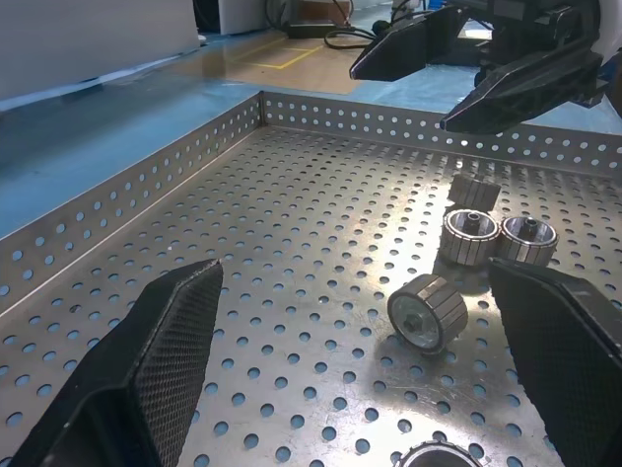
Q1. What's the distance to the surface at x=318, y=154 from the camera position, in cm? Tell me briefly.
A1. Roughly 40.0 cm from the viewpoint.

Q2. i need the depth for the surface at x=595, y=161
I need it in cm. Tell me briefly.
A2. It's 35.7 cm away.

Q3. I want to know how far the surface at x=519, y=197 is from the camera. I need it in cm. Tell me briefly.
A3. Around 32.6 cm.

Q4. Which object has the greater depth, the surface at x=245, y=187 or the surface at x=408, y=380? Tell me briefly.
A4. I think the surface at x=245, y=187.

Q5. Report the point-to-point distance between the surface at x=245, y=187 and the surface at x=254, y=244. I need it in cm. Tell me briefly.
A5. Around 8.4 cm, point to point.

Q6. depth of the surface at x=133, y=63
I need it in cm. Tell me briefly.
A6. The depth is 64.1 cm.

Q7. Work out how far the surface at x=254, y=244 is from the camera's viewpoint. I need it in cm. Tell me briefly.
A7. The surface at x=254, y=244 sits about 27.6 cm away.

